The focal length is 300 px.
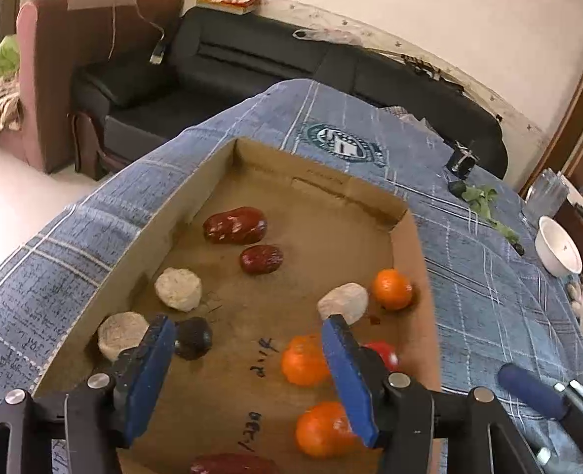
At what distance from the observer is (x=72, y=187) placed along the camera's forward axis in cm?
115.8

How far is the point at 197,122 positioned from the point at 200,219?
103.4 cm

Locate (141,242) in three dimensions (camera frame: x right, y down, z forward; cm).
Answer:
(-9.1, 0.3, 17.0)

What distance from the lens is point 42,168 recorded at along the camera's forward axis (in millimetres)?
1104

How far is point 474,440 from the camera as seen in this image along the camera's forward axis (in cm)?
5.3

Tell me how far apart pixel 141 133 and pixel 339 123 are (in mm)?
821

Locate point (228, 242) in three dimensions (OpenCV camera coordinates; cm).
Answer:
(-4.6, 0.4, 22.2)

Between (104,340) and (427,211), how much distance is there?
0.380 m

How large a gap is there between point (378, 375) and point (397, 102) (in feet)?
4.608

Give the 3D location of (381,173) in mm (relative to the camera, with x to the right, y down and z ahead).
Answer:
(133, -92, 425)

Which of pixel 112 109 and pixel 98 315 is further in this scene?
pixel 112 109

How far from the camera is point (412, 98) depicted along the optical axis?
1219 mm

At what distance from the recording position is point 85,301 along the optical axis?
155 millimetres

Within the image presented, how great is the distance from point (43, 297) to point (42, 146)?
1410mm

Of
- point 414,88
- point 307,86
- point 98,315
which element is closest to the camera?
point 98,315

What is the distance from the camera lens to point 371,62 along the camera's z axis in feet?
3.955

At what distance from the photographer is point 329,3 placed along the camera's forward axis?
4.040 ft

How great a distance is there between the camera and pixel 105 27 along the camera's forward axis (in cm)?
94.2

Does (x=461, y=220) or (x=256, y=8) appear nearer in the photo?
(x=461, y=220)

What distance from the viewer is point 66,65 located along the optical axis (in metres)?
0.886

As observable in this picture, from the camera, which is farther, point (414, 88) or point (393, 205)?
point (414, 88)

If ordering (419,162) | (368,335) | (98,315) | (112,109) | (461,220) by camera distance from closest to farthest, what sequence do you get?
(98,315), (368,335), (461,220), (419,162), (112,109)

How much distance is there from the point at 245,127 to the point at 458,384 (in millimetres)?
376
